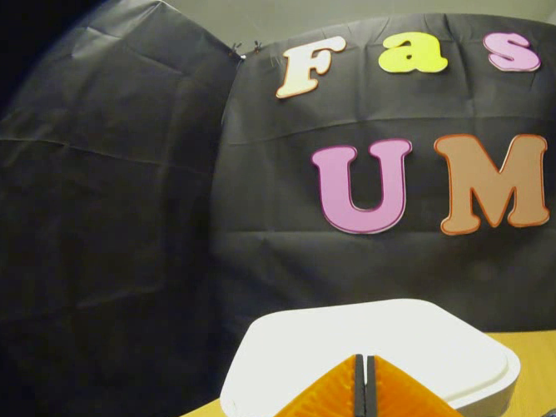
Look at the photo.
**Question:** At what distance from the camera does the surface at [545, 131] appear? (in inches) Return JSON.
**Answer:** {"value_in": 16.5}

**Question:** If I'm looking through this camera, how far away is the surface at [294, 247]? (in inches) Return JSON.
**Answer:** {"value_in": 33.1}

**Question:** Give me the depth of the surface at [244, 240]. (in inches) Return JSON.
**Answer:** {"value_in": 37.1}

**Question:** At what distance from the camera does the surface at [379, 80] appear? (in inches) Return JSON.
**Answer:** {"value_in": 29.5}

**Question:** What's the distance to the surface at [160, 128] from the camera position? (in inches) Return JSON.
**Answer:** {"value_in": 28.5}

**Question:** How far is the surface at [317, 146] from where the picture was taken? (in inches) Return JSON.
**Answer:** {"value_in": 32.8}

**Question:** Are the camera and the surface at [168, 176] separated by more than 10 in? Return JSON.
**Answer:** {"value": true}

**Question:** What's the straight distance from the surface at [244, 240] over to the surface at [379, 80]? (in inches) Return JSON.
**Answer:** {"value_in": 30.7}

